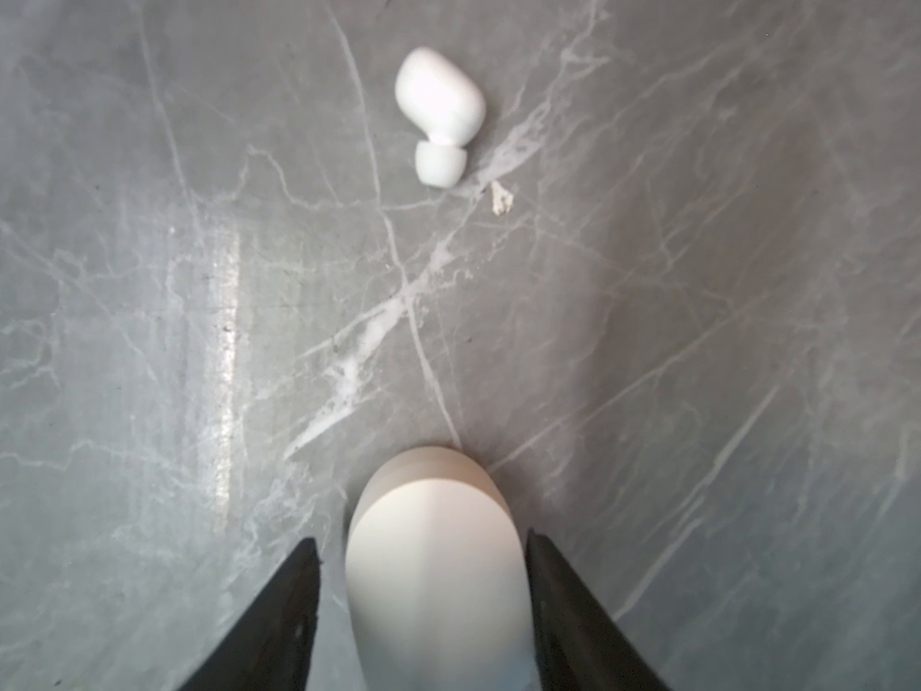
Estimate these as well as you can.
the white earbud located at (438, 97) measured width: 0.6 inches
